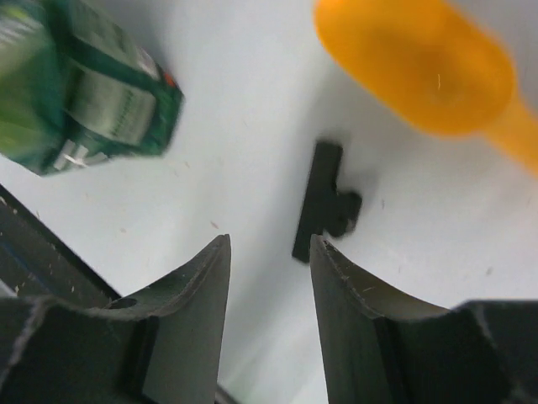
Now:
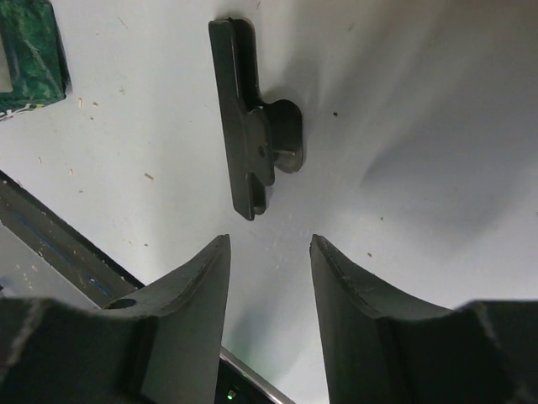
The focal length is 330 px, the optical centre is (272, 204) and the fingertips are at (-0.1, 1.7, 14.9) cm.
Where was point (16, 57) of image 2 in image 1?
[150, 123]
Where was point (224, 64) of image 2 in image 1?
[323, 166]
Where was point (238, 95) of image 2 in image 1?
[329, 182]
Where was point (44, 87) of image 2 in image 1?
[154, 146]
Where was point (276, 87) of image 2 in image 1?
[348, 185]
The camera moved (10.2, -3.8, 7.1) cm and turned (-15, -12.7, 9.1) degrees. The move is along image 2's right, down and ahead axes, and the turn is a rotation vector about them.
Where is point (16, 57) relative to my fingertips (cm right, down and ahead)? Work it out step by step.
Same point in image 1: (150, 123)
Lens distortion: small
With the camera's turn undone = (150, 123) rotated by (15, 12.7, -9.1) degrees = (202, 48)
Shift in x = 202 − 16 = 186 px
Pixels from centre = 202 − 272 = -70 px
Depth = (focal length × move right − pixels from centre × move ahead) / shift = (330 × 10.2 − (-70) × 7.1) / 186 = (3366 − (-497)) / 186 = 3863 / 186 = 20.8 cm
Right of the camera ≈ -16.4 cm
Down from the camera ≈ -9.4 cm
From the fingertips = (right, down, depth) − fingertips = (-16.4, -9.4, 20.8) − (-0.1, 1.7, 14.9) = (-16.3, -11.1, 5.9) cm
Between the fingers? no
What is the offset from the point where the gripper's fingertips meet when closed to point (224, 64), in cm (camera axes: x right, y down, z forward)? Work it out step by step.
Same point in image 1: (323, 166)
Lens distortion: small
With the camera's turn undone = (323, 166) rotated by (15, 12.7, -9.1) degrees = (394, 53)
Shift in x = 394 − 224 = 170 px
Pixels from centre = 394 − 272 = 122 px
Depth = (focal length × move right − pixels from centre × move ahead) / shift = (330 × 10.2 − 122 × 7.1) / 170 = (3366 − 866.2) / 170 = 2499.8 / 170 = 14.7 cm
Right of the camera = (x − centre x) × depth / focal length = (224 − 272) × 14.7 / 330 = -2.1 cm
Down from the camera = (y − centre y) × depth / focal length = (64 − 204) × 14.7 / 330 = -6.2 cm
From the fingertips = (right, down, depth) − fingertips = (-2.1, -6.2, 14.7) − (-0.1, 1.7, 14.9) = (-2.0, -7.9, -0.2) cm
Between the fingers? no
